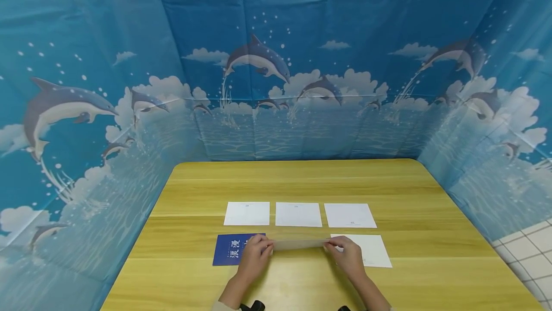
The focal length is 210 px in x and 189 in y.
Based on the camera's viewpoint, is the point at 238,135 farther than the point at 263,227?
Yes

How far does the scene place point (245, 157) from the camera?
0.863 meters

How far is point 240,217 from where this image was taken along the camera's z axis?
653mm

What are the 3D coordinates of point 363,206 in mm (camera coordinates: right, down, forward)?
(313, 188, 680)

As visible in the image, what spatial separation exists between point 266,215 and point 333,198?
24.5 cm

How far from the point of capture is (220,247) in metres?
0.583

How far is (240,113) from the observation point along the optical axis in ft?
2.316

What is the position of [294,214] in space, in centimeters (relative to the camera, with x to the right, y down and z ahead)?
(8.5, 21.2, 66.5)

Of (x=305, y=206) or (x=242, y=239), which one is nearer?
(x=242, y=239)

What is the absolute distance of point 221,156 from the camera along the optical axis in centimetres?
85.8

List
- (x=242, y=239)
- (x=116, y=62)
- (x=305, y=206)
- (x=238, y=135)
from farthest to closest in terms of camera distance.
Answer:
(x=238, y=135) → (x=305, y=206) → (x=242, y=239) → (x=116, y=62)

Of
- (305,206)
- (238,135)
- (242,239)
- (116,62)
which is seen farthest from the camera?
(238,135)

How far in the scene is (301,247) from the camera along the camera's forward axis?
56.2cm

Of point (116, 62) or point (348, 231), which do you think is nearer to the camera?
point (116, 62)

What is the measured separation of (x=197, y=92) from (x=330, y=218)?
0.612 meters

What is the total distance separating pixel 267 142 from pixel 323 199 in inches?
12.32

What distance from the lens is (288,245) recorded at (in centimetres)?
56.9

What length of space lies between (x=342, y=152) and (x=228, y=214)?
53.8 cm

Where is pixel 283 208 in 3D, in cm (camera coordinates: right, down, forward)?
(4.8, 19.7, 68.2)

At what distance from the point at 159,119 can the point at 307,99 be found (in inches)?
19.66

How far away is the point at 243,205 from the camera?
694 millimetres

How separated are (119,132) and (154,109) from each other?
0.535 feet

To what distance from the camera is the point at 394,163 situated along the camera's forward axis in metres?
0.847
